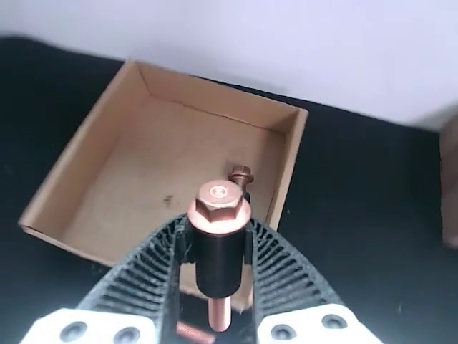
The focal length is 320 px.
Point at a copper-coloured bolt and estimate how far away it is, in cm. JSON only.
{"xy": [240, 175], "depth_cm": 24.9}
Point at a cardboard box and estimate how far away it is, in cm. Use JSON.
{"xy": [164, 132], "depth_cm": 28.1}
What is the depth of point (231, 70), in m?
0.296
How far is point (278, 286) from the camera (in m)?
0.092
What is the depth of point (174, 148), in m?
0.273
